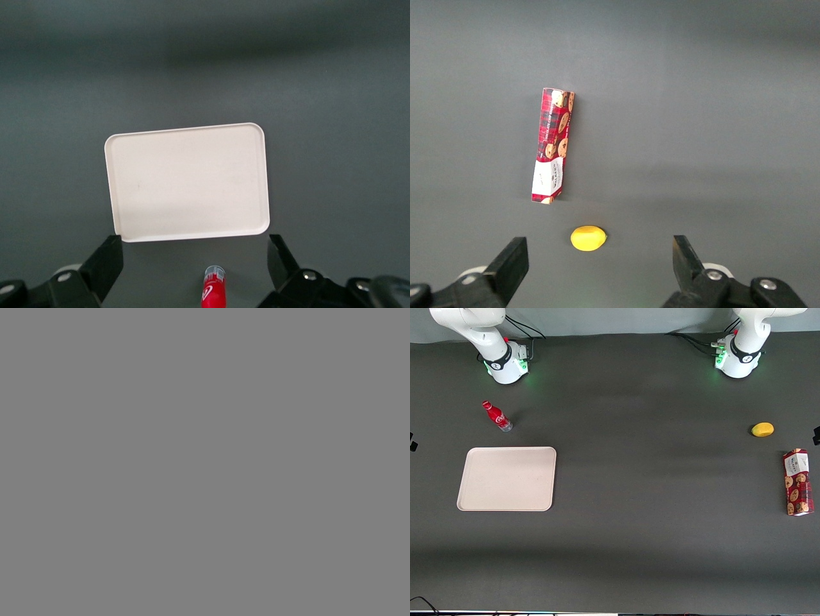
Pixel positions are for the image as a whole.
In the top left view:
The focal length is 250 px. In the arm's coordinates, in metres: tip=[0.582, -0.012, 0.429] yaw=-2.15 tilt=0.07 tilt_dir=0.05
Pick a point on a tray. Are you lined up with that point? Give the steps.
Tray: pixel (186, 182)
Where the gripper would land: (212, 163)
Gap right in the picture ≈ -0.064 m
Gap up in the picture ≈ -0.045 m
Picture right, in the arm's axes = (cos(yaw), sin(yaw)) = (cos(-2.15), sin(-2.15)) = (-0.547, -0.837)
Picture up, in the arm's axes = (-sin(yaw), cos(yaw)) = (0.837, -0.547)
Move = gap right × picture right + gap up × picture up = -0.064 × (-0.547, -0.837) + (-0.045) × (0.837, -0.547) = (-0.003, 0.078) m
New position = tip + move = (0.582, -0.012) + (-0.003, 0.078) = (0.579, 0.066) m
Length of the move = √((-0.003)² + 0.078²) = 0.078 m
Lined up (within 0.02 m)? 0.078 ≥ 0.02, so no
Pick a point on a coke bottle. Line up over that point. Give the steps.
Coke bottle: pixel (213, 292)
Where the gripper would land: (212, 163)
Gap right in the picture ≈ -0.001 m
Gap up in the picture ≈ -0.263 m
Picture right, in the arm's axes = (cos(yaw), sin(yaw)) = (cos(-2.15), sin(-2.15)) = (-0.547, -0.837)
Picture up, in the arm's axes = (-sin(yaw), cos(yaw)) = (0.837, -0.547)
Move = gap right × picture right + gap up × picture up = -0.001 × (-0.547, -0.837) + (-0.263) × (0.837, -0.547) = (-0.220, 0.145) m
New position = tip + move = (0.582, -0.012) + (-0.220, 0.145) = (0.362, 0.133) m
Length of the move = √((-0.220)² + 0.145²) = 0.263 m
Lined up before moving (within 0.02 m)? 0.263 ≥ 0.02, so no
